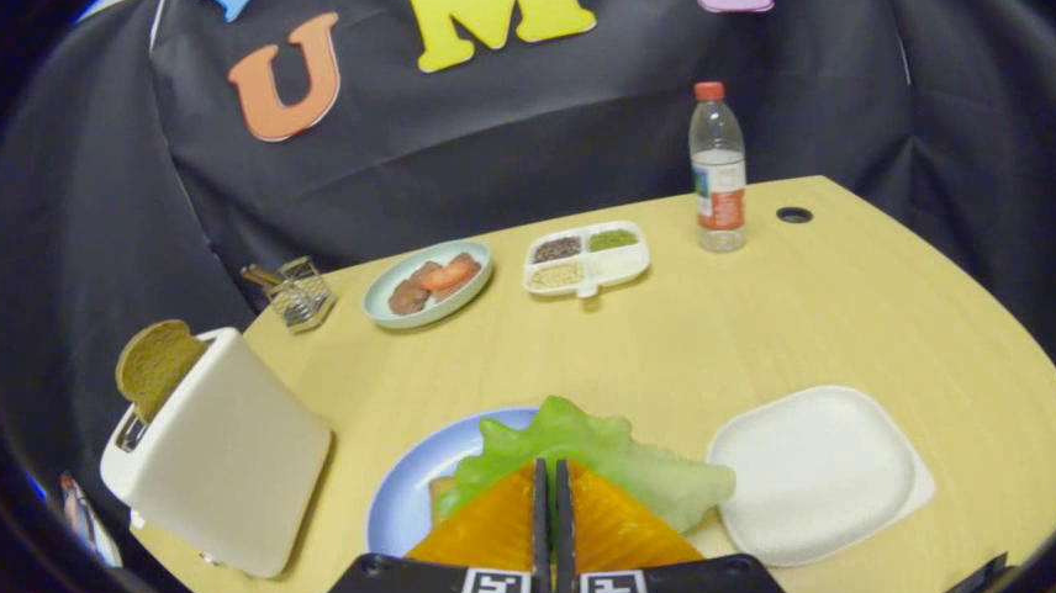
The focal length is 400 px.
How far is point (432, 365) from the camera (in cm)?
41.2
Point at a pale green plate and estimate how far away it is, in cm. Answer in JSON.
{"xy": [386, 314], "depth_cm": 51.9}
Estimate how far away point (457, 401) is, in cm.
35.4
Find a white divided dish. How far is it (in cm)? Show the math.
Location: (586, 259)
Endpoints: (522, 275), (649, 249)
Size in pixels = √((649 - 522)² + (275 - 249)²) = 130 px
Real size ≈ 16.6 cm
Distance = focal length · real size / size in pixels = 400 · 16.6 / 130 = 51.1 cm
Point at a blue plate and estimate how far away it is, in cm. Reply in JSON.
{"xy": [411, 487], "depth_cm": 24.3}
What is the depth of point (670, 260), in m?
0.490
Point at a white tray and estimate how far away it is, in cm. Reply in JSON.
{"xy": [818, 471], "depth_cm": 20.0}
